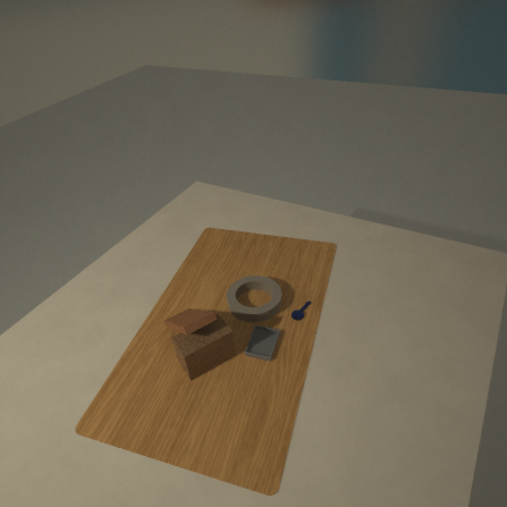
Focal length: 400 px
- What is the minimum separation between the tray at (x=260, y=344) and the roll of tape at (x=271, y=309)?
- 0.6in
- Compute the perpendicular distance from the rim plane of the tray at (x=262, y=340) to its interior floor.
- 0.3in
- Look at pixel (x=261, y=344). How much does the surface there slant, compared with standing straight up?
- 90 degrees
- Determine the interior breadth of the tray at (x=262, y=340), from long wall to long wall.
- 1.8in
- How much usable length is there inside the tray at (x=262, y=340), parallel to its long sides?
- 2.5in
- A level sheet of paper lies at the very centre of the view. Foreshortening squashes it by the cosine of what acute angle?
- 52 degrees
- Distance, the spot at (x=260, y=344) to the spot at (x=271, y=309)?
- 3.0in
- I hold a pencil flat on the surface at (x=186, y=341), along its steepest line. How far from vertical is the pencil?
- 90 degrees
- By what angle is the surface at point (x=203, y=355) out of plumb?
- 0 degrees
